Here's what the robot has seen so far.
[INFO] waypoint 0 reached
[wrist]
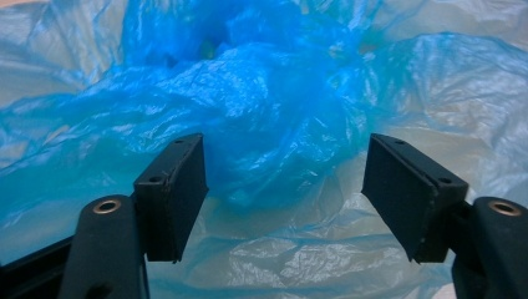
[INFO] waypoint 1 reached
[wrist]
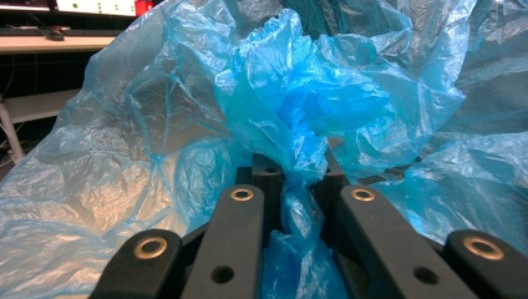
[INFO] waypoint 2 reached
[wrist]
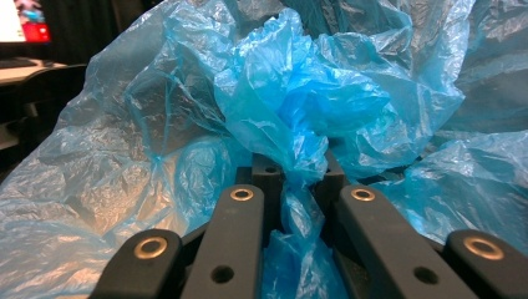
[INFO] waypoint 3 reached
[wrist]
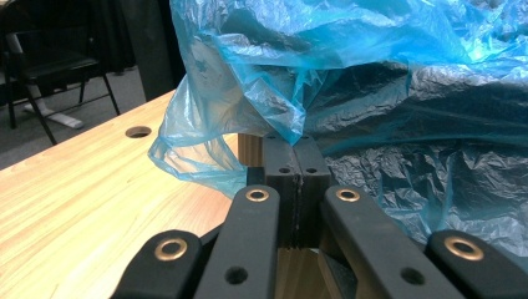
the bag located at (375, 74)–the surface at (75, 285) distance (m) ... 0.346
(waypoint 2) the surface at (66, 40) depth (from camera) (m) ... 1.845
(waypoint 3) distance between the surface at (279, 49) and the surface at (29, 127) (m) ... 2.163
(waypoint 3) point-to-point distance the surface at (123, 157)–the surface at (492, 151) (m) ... 0.494
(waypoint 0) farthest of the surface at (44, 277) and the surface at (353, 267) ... surface at (353, 267)
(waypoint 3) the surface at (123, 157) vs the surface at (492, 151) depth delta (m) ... 0.361
